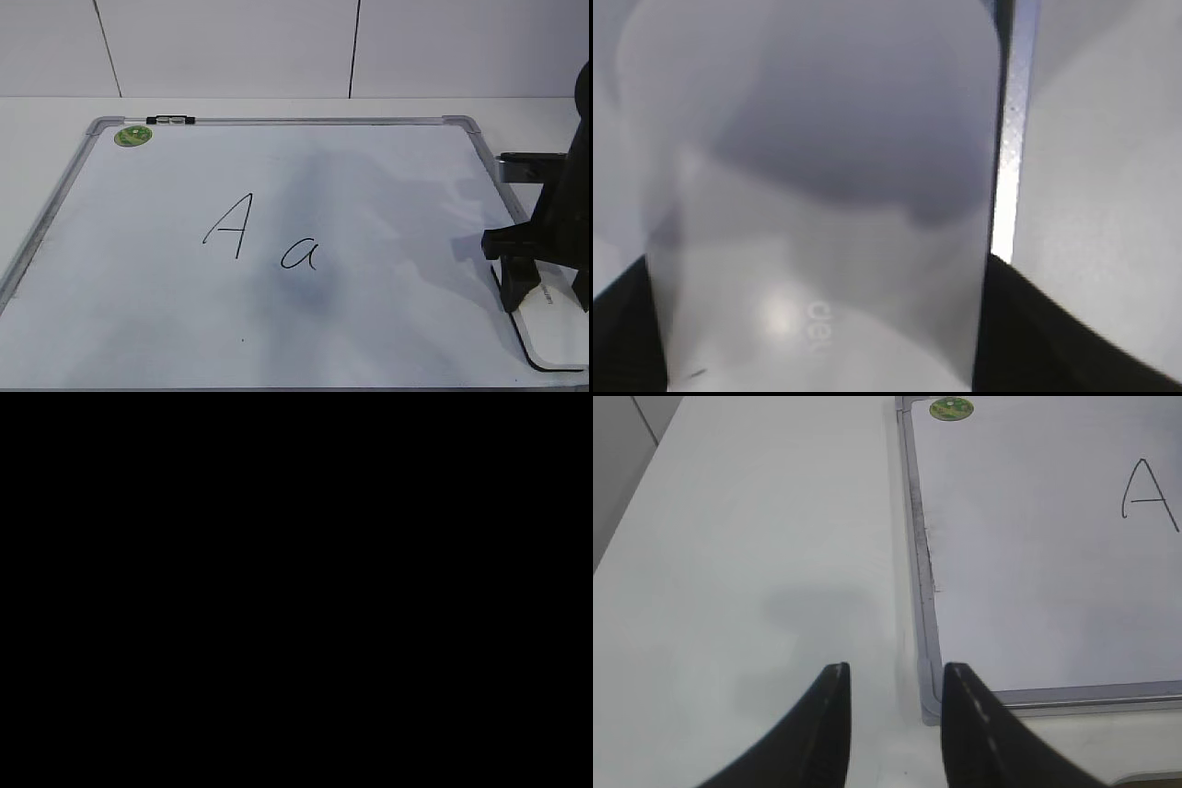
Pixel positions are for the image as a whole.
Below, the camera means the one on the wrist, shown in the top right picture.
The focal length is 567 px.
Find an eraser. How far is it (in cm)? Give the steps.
Location: (811, 224)
Edge pixels: (644, 216), (987, 216)
Span in pixels = 987 − 644 = 343 px
Physical span ≈ 6.1 cm
Depth = focal length × physical span ÷ span in pixels = 567 × 6.1 ÷ 343 = 10.1 cm
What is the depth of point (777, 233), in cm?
10.2
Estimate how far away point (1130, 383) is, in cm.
7.4
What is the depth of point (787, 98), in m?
0.094
